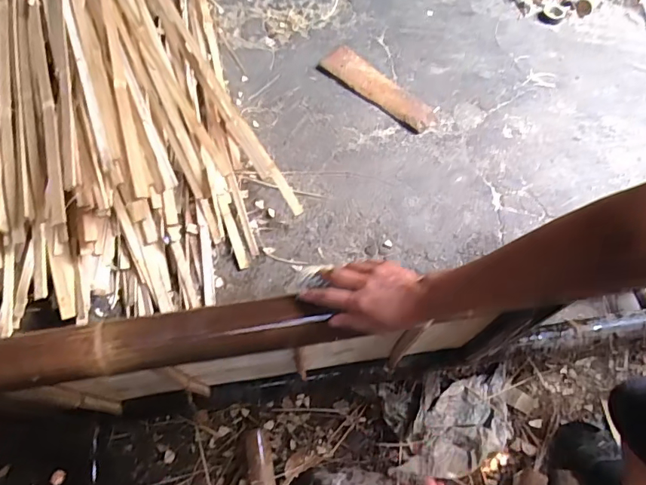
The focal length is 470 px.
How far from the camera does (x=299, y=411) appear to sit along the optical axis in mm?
1196

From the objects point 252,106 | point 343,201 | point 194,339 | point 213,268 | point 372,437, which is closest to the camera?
point 194,339

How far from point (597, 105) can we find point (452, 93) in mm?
501

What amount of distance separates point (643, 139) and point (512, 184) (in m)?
0.510

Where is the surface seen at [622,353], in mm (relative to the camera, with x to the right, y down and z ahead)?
(818, 306, 1270)

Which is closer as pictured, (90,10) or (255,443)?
(255,443)

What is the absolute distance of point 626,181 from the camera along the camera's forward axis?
4.903ft

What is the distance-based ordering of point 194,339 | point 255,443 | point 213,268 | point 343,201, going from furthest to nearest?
point 343,201 → point 213,268 → point 255,443 → point 194,339

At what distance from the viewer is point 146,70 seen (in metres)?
1.503

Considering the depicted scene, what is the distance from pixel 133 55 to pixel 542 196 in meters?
1.315

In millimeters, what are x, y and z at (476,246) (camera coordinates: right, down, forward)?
(450, 16, 1392)

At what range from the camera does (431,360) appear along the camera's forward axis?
45.55 inches

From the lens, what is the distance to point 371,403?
1218 mm

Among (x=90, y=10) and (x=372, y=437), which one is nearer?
(x=372, y=437)

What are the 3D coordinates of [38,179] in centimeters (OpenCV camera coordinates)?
(-70.9, -15.1, 120.7)

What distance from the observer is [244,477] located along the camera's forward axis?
1.044 metres

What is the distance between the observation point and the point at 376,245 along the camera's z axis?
1415 millimetres

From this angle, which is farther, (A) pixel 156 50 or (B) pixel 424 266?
(A) pixel 156 50

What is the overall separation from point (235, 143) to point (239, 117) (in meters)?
0.082

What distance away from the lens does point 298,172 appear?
1.531 metres

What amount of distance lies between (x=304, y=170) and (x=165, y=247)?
1.646 ft

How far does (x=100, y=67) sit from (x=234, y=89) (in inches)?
17.62

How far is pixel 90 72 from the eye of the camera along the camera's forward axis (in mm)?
1329
